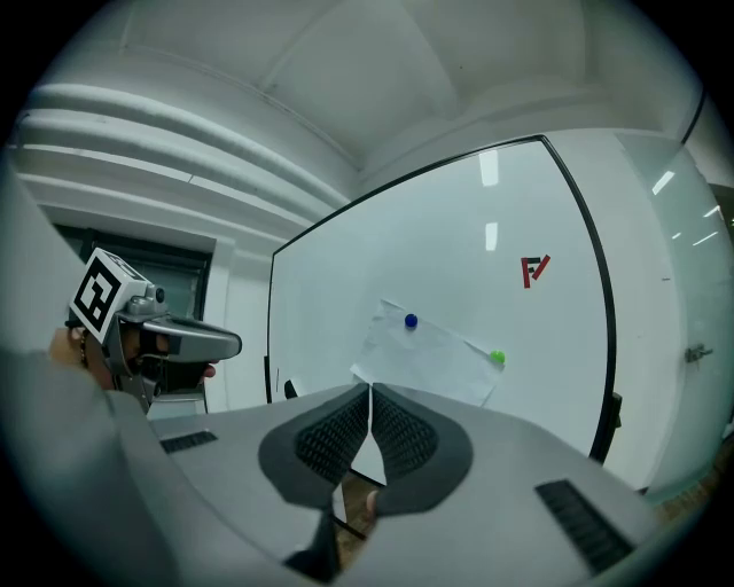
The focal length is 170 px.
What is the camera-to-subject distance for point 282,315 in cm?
72.6

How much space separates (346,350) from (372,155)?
218.5 cm

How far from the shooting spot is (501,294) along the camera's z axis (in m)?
0.27

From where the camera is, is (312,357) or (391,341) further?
(312,357)

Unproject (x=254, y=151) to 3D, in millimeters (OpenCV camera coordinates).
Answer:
(-483, -607, 524)

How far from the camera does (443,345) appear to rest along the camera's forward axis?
0.33m

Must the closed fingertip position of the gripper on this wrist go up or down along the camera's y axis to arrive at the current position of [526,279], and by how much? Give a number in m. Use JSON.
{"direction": "up", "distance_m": 0.082}

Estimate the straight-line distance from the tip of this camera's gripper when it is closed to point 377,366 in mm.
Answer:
326

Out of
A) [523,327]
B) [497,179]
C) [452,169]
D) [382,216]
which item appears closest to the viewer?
[523,327]

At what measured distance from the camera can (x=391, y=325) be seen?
1.320ft

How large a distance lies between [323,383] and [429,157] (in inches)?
71.03

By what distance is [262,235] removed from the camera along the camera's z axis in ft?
3.26

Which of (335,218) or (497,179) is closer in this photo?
(497,179)

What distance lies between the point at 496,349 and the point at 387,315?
24.2cm

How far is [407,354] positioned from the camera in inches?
14.47

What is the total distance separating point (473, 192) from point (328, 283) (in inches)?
18.72

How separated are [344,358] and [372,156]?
7.166ft

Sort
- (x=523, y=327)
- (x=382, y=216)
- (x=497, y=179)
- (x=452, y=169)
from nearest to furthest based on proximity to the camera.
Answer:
(x=523, y=327) → (x=497, y=179) → (x=452, y=169) → (x=382, y=216)

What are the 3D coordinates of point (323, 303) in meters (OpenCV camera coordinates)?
(-0.147, 0.026, 0.557)

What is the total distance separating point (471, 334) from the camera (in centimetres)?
29.6

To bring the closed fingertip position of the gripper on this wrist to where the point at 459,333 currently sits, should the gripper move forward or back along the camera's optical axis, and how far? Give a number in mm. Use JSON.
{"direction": "forward", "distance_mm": 204}

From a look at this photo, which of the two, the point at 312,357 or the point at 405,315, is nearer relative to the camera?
the point at 405,315

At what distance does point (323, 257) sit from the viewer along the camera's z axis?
1.936ft

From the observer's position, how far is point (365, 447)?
394 mm

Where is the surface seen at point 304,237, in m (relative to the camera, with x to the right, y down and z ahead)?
(-0.274, -0.247, 0.694)

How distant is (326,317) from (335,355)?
127 millimetres

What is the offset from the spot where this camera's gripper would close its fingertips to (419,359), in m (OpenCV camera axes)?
(0.115, 0.084, 0.244)
